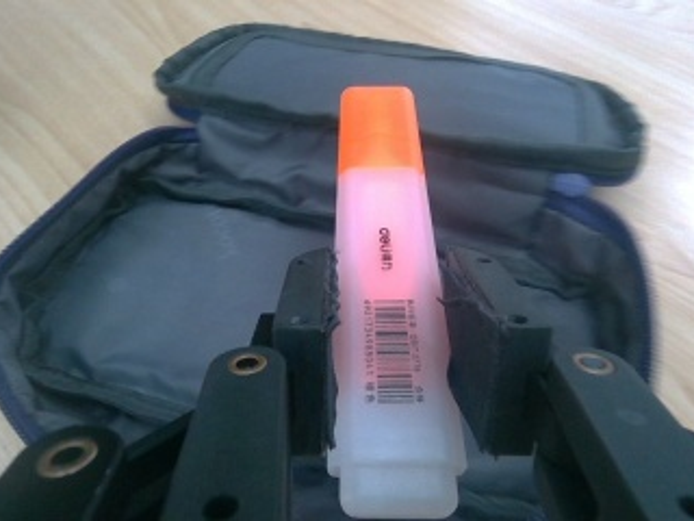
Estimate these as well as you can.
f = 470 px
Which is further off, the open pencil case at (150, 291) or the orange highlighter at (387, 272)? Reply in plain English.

Between the open pencil case at (150, 291) and the orange highlighter at (387, 272), the more distant from the lens is the open pencil case.

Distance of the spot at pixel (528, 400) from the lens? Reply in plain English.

Measured from the camera, the spot at pixel (528, 400) is 7.2 centimeters away.

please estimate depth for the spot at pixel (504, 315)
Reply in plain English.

Looking through the camera, the spot at pixel (504, 315) is about 7.3 centimeters away.

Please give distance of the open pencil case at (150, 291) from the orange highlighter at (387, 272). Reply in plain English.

Measured in 3D, the distance from the open pencil case at (150, 291) to the orange highlighter at (387, 272) is 11.6 centimeters.

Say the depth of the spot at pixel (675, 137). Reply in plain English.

The depth at the spot at pixel (675, 137) is 24.0 centimeters.

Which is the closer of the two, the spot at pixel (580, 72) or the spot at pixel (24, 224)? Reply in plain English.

Comparing how far the spot at pixel (580, 72) and the spot at pixel (24, 224) are from the camera, the nearer is the spot at pixel (24, 224).

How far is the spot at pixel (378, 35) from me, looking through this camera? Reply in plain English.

By my estimate, the spot at pixel (378, 35) is 28.9 centimeters from the camera.

